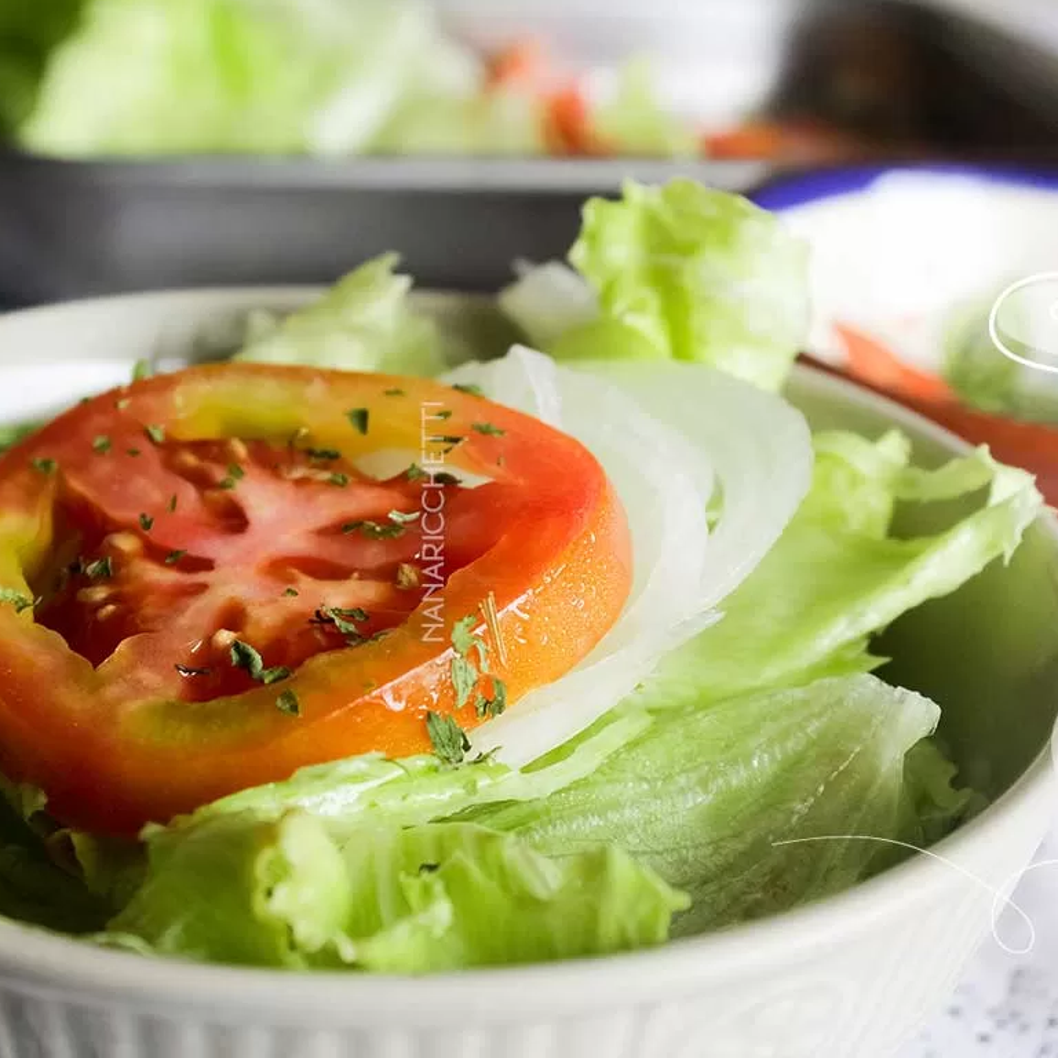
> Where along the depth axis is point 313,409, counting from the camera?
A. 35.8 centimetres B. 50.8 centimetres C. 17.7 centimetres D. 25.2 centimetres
D
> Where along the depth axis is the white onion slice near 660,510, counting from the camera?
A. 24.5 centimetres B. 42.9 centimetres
A
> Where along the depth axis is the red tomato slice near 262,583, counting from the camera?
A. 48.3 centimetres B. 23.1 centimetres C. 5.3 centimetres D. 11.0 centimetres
B
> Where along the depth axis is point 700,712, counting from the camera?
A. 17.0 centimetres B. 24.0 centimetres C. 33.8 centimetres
B
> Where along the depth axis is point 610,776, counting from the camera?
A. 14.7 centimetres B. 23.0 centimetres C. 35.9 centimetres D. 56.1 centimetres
B
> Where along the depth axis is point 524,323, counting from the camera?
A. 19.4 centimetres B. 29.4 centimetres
B
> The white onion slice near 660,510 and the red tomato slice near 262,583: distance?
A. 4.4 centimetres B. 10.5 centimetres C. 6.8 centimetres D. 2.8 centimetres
A
